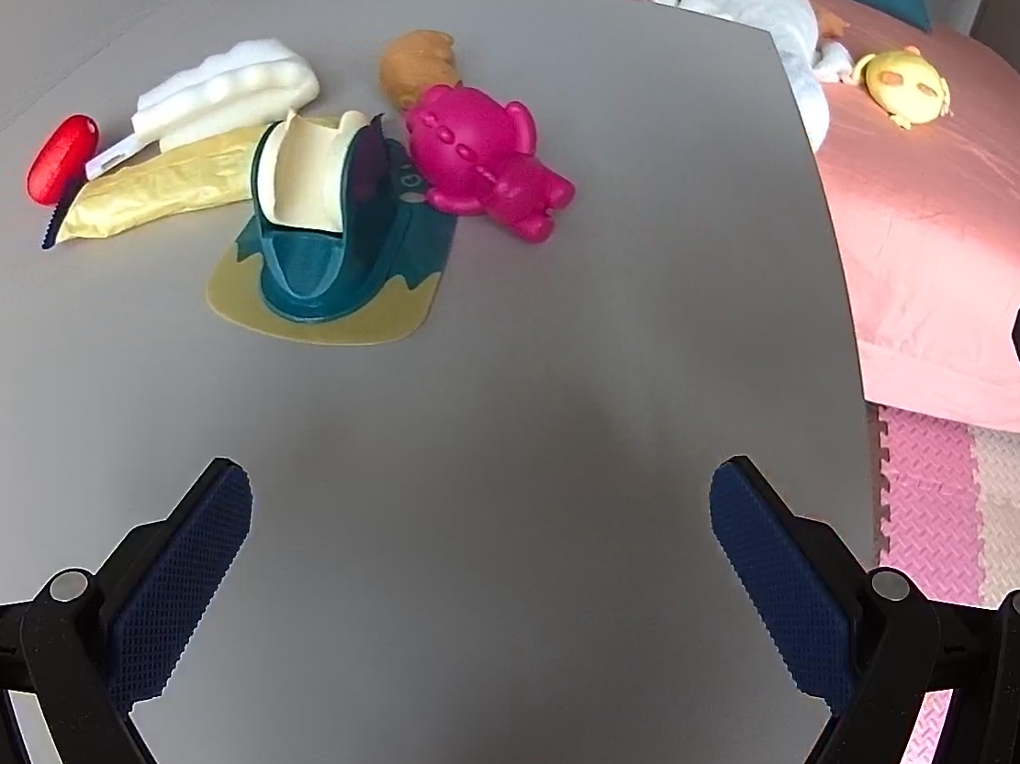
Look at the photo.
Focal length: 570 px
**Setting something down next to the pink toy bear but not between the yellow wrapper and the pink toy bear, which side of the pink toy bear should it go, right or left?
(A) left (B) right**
(B)

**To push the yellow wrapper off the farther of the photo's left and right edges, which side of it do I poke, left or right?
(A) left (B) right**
(A)

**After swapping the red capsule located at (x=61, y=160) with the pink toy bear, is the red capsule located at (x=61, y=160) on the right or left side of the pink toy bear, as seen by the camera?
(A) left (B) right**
(B)

